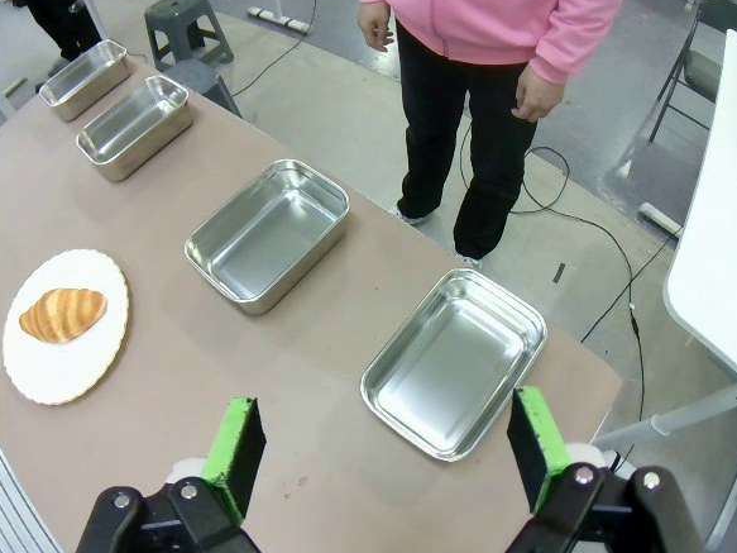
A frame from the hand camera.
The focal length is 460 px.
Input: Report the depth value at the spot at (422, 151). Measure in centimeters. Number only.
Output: 129.6
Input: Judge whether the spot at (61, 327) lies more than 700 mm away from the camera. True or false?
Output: False
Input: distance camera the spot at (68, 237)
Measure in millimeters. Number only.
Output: 584
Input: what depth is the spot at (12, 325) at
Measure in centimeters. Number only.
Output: 50.3
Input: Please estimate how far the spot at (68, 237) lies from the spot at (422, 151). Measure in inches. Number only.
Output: 38.9
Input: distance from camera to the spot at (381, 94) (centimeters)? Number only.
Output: 201.6
